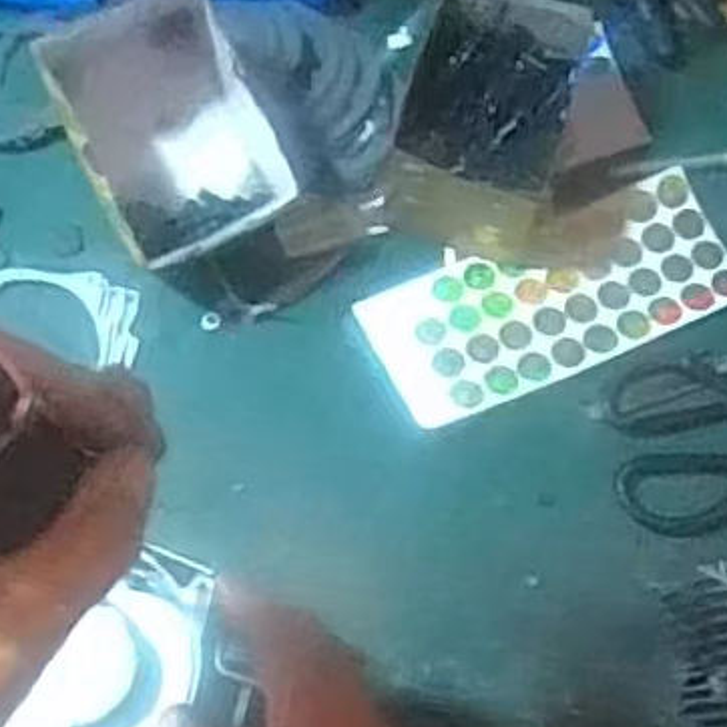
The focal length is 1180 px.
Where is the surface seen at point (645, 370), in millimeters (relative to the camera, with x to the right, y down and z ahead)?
(181, 5, 754)

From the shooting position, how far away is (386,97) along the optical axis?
0.798 m

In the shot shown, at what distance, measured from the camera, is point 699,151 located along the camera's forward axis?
2.630 ft

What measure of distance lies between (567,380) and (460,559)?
0.131 m

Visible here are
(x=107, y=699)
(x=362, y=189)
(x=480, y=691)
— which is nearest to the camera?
(x=107, y=699)

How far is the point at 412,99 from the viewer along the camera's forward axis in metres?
0.730

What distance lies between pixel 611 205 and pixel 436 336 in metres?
0.154

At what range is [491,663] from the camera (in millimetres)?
714

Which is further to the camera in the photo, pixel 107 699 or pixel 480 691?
pixel 480 691

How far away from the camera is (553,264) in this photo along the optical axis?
0.788m

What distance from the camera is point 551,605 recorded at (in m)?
0.724

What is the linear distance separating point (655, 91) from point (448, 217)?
0.640 feet

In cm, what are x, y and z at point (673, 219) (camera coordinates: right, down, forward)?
(20.8, -9.6, 79.2)

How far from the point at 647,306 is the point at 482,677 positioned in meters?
0.262

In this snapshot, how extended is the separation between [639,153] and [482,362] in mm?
190

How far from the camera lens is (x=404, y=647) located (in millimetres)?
709

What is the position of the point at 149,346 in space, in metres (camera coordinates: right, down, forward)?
(-0.137, -0.011, 0.766)

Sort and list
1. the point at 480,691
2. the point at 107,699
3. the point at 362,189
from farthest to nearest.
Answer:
the point at 362,189 > the point at 480,691 > the point at 107,699

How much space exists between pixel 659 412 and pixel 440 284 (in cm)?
16.3

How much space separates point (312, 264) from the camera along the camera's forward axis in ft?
2.577

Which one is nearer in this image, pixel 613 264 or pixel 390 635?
pixel 390 635

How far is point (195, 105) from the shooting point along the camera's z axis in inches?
30.57
